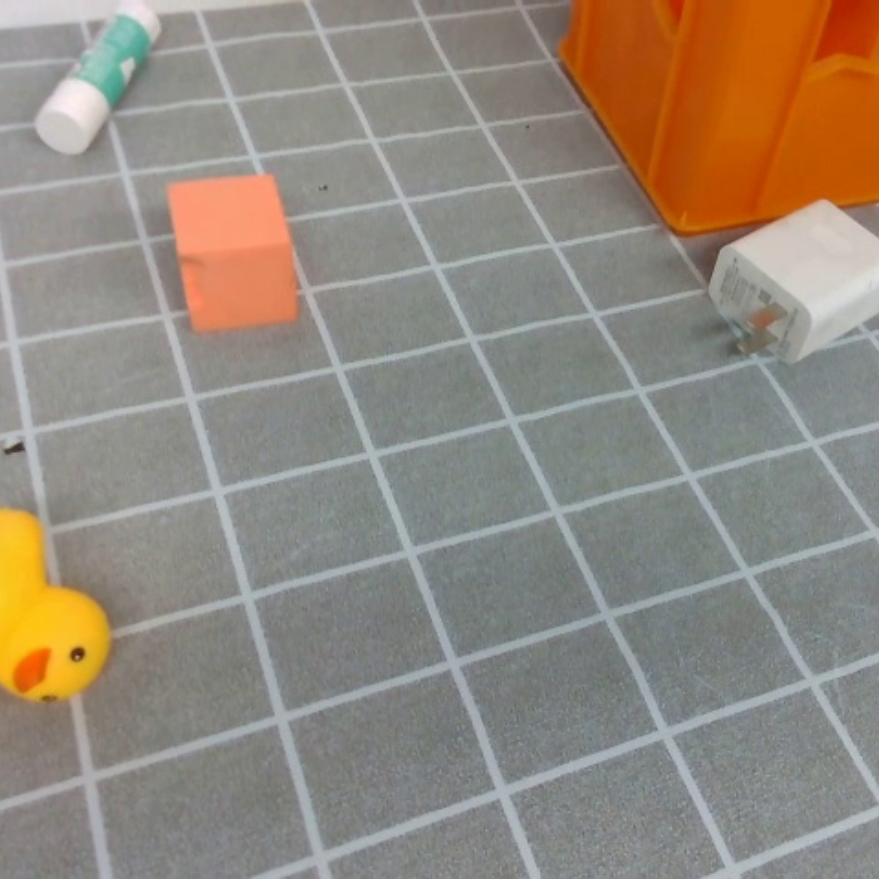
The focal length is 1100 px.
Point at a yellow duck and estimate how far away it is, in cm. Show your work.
Position in the image: (37, 632)
Edge pixels: (40, 530), (40, 700)
Apparent size = 700 - 530 = 170 px
Physical size ≈ 4.4 cm
Depth = focal length · physical size / apparent size = 1100 · 4.4 / 170 = 28.5 cm
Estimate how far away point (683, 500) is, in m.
0.366
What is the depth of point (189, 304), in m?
0.378
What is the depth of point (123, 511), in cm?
33.8
